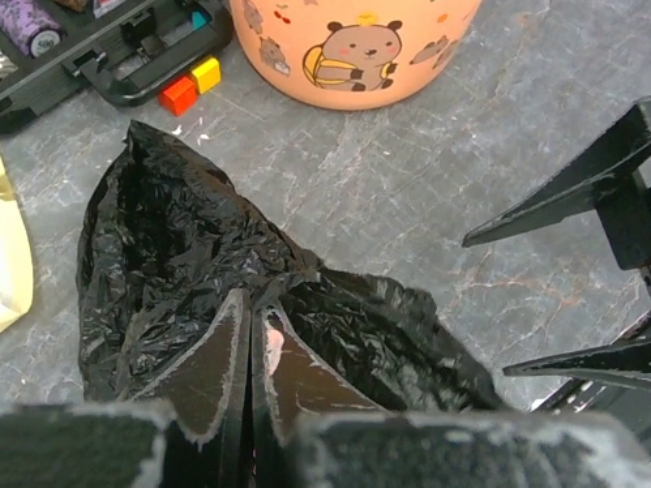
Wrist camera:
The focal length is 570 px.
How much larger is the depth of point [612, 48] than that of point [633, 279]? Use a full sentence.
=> How much farther point [612, 48] is than point [633, 279] from the camera: 9.4cm.
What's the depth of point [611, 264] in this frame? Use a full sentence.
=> From the viewpoint of this photo, point [611, 264] is 47.1cm away.
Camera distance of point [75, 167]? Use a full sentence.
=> The distance from the camera to point [75, 167] is 46.3cm.
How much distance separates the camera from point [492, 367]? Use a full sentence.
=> The z-distance from the camera to point [492, 367] is 42.8cm.
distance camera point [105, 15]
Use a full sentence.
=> Seen from the camera, point [105, 15] lies at a depth of 46.6cm.
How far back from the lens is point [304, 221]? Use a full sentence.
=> From where the picture was taken, point [304, 221] is about 46.2cm away.
